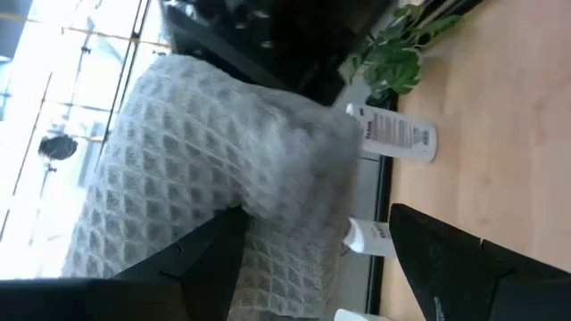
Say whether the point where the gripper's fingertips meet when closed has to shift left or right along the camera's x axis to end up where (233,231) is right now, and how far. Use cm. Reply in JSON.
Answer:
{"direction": "left", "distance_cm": 2.7}

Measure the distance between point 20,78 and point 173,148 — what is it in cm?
379.8

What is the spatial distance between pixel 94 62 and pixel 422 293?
392.1cm

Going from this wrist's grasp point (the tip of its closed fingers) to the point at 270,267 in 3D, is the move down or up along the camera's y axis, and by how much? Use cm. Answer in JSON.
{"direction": "down", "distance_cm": 2.0}

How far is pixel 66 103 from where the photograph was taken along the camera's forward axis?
3037 mm

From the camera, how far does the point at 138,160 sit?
0.091 metres

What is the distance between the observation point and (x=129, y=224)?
92 mm

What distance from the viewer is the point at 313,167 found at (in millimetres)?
91

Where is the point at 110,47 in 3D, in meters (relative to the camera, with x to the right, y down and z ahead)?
(-1.993, -1.302, 3.213)

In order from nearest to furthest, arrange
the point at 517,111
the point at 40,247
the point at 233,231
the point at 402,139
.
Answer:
the point at 233,231, the point at 517,111, the point at 402,139, the point at 40,247

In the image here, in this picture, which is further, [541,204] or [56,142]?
[56,142]

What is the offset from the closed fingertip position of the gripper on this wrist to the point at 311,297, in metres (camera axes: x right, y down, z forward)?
(-0.001, 0.032, 0.001)

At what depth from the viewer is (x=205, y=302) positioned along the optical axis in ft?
0.231

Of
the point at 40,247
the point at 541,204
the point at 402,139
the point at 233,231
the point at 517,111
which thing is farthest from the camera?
the point at 40,247

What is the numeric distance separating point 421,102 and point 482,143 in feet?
0.534

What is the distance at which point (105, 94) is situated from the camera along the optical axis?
322.7cm

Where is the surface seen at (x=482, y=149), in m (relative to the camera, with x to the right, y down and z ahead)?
(0.256, -0.019, 0.377)

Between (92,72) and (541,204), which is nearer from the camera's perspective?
(541,204)

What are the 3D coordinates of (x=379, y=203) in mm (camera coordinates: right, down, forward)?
(179, 78, 563)

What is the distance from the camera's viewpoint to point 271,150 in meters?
0.089

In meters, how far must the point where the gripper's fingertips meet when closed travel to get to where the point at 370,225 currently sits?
0.269

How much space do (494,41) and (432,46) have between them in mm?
137

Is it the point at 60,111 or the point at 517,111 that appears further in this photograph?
the point at 60,111

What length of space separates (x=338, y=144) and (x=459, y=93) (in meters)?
0.431

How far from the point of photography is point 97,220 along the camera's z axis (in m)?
0.093

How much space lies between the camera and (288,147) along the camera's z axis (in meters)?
0.088
